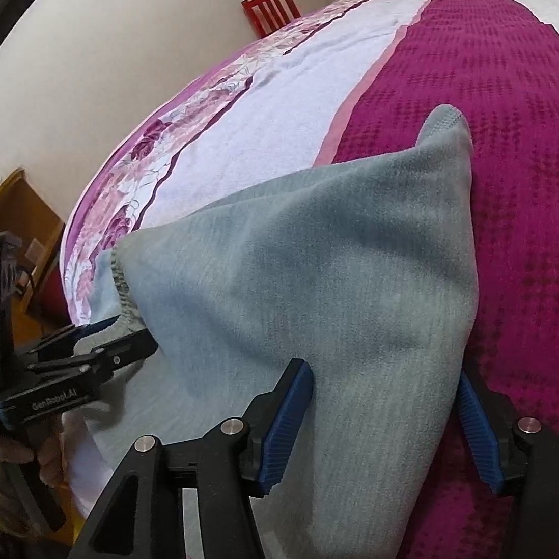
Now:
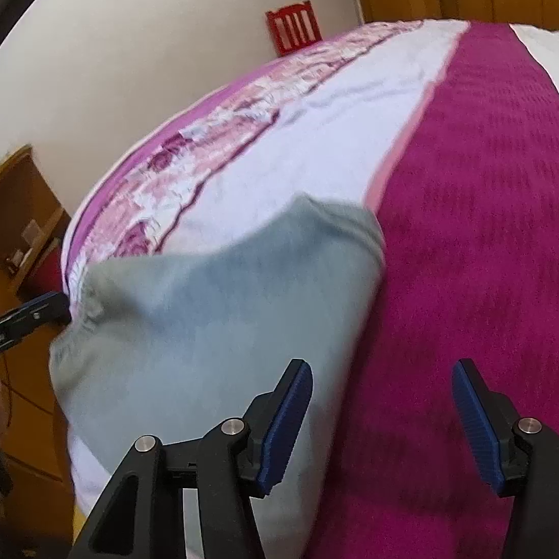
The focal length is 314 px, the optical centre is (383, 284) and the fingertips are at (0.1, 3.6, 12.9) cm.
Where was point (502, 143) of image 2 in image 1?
[479, 60]
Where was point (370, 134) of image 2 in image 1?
[340, 75]
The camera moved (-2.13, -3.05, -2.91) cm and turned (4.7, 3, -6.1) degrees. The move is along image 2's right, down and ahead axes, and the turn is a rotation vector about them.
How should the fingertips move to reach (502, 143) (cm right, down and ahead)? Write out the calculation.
In image 1: (479, 60)
Lens distortion: too large to triangulate
Estimated depth ≈ 24.8 cm
Right of the camera ≈ 10.7 cm
Down from the camera ≈ -12.6 cm
From the fingertips = (right, down, depth) - fingertips = (10.7, -12.6, 24.8) - (0.1, 3.6, 12.9) = (10.6, -16.2, 11.9) cm
If I closed now, would that point be between the fingertips? no
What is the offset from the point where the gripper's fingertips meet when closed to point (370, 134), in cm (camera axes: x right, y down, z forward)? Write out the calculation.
In image 1: (340, 75)
Lens distortion: too large to triangulate
Estimated depth ≈ 29.2 cm
Right of the camera ≈ -1.3 cm
Down from the camera ≈ -15.1 cm
From the fingertips = (right, down, depth) - fingertips = (-1.3, -15.1, 29.2) - (0.1, 3.6, 12.9) = (-1.4, -18.7, 16.3) cm
If I closed now, would that point be between the fingertips? no
